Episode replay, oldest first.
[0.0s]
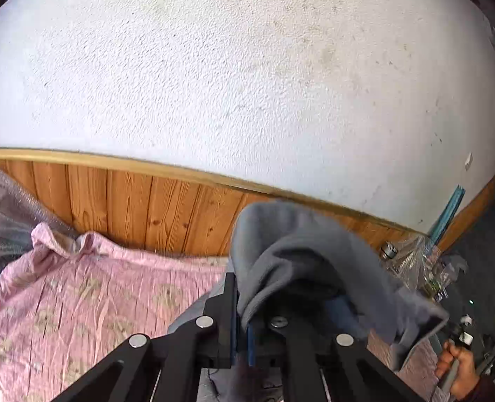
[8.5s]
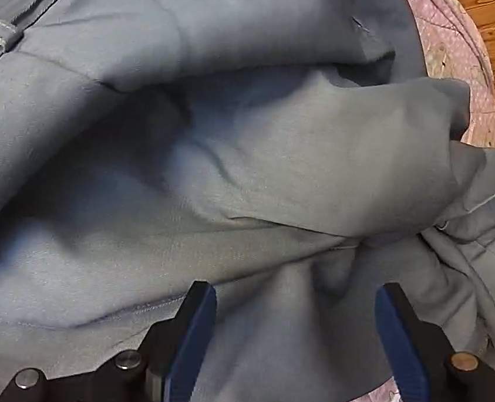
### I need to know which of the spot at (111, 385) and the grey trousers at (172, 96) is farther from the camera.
The grey trousers at (172, 96).

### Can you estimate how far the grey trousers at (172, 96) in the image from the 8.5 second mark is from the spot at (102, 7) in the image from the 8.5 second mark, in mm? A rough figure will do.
56 millimetres.

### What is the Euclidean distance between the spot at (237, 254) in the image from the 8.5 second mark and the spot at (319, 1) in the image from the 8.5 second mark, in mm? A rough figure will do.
126 millimetres.

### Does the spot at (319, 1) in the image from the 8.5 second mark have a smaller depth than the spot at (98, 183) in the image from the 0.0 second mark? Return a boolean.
True

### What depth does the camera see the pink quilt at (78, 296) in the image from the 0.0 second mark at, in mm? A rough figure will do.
259 millimetres.

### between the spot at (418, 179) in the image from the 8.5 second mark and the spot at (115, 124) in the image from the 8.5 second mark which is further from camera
The spot at (418, 179) in the image from the 8.5 second mark.

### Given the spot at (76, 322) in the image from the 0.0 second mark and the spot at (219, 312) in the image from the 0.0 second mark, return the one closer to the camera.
The spot at (219, 312) in the image from the 0.0 second mark.

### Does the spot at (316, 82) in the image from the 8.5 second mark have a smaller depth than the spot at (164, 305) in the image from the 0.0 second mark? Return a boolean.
True

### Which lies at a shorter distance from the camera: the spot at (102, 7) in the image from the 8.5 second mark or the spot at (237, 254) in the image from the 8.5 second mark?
The spot at (102, 7) in the image from the 8.5 second mark.

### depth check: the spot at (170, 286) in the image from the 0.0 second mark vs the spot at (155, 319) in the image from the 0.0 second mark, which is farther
The spot at (170, 286) in the image from the 0.0 second mark.

